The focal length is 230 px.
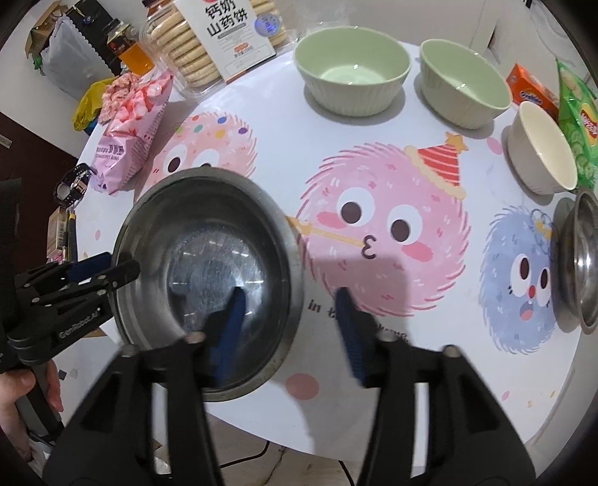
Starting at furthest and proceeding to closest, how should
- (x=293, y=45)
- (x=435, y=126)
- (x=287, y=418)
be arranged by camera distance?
(x=293, y=45), (x=435, y=126), (x=287, y=418)

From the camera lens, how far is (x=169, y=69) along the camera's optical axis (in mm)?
201

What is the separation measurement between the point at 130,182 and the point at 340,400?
1.161 feet

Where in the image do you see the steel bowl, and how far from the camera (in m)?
[209,276], 0.200 m

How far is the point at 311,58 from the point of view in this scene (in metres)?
0.199

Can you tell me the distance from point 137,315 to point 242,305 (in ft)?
0.491

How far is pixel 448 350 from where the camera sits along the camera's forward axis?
64mm

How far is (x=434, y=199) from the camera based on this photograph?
6.97 inches

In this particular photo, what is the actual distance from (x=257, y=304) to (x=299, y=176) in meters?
0.120

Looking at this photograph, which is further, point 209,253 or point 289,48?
point 289,48

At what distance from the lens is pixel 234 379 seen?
13.5 centimetres

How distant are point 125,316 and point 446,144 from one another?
0.361m

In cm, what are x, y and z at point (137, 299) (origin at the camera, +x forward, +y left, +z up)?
(18.2, 14.8, -6.3)

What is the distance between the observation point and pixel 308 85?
0.188 meters

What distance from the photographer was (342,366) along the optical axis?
0.165 m

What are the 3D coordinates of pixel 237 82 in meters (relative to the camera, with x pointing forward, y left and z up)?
(0.255, 0.071, 0.207)

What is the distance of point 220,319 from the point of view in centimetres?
9.0
